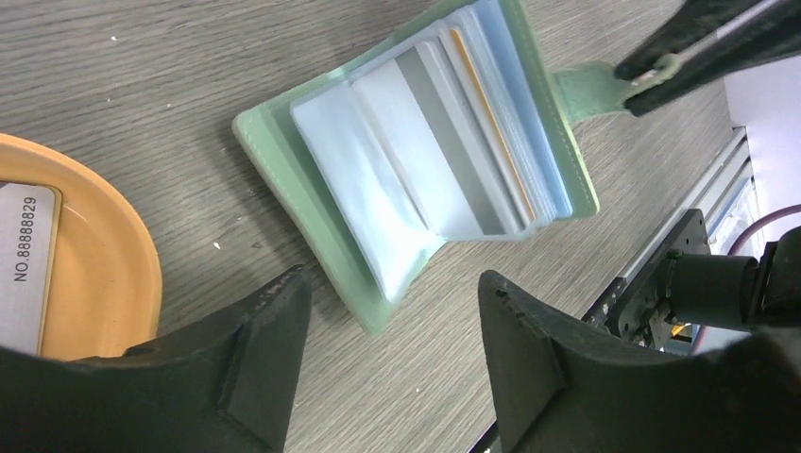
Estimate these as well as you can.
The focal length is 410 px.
[request] Horizontally speaking, is the yellow dish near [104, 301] right of the tool tip?
A: No
B: Yes
[reply] A: No
[request] Please report the distance between the lens and the yellow dish.
A: 64 mm
B: 129 mm
[reply] B: 129 mm
